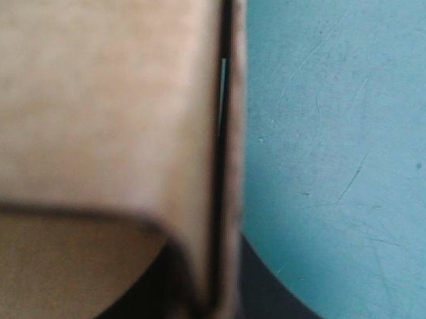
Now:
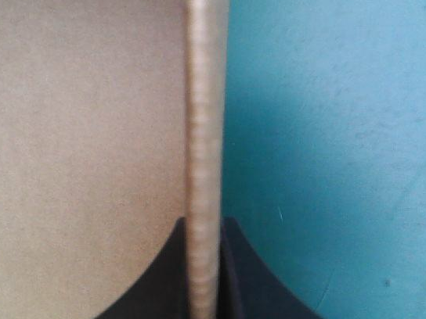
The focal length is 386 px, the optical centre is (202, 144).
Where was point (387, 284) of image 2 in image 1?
[417, 167]
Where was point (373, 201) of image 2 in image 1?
[411, 90]
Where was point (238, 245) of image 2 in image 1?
on the gripper
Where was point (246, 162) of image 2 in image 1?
[288, 51]
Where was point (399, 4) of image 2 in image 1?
out of view
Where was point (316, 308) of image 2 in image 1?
[345, 189]
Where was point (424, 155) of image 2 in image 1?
out of view
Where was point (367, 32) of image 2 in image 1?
out of view
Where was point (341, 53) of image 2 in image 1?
out of view
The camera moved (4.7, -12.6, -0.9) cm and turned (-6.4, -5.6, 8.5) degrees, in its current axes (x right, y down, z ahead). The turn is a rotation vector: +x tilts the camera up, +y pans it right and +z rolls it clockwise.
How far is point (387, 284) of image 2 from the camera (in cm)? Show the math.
Same point in image 1: (417, 167)
Lens distortion: small
Without the rotation = (417, 167) rotated by (6.4, 5.6, -8.5) degrees = (468, 87)
Parallax in y = 87 - 284 = -197 px
Pixels from centre = 87 - 144 = -57 px
Depth = (focal length * move down - pixels from centre * move ahead) / parallax = (386 * (-12.6) - (-57) * (-0.9)) / (-197) = (-4863.6 - 51.3) / (-197) = -4914.9 / (-197) = 24.9 cm
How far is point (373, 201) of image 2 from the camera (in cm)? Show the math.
Same point in image 1: (411, 90)
Lens distortion: small
Without the rotation = (411, 90) rotated by (6.4, 5.6, -8.5) degrees = (455, 4)
Parallax in y = 4 - 201 = -197 px
Pixels from centre = 4 - 144 = -140 px
Depth = (focal length * move down - pixels from centre * move ahead) / parallax = (386 * (-12.6) - (-140) * (-0.9)) / (-197) = (-4863.6 - 126) / (-197) = -4989.6 / (-197) = 25.3 cm
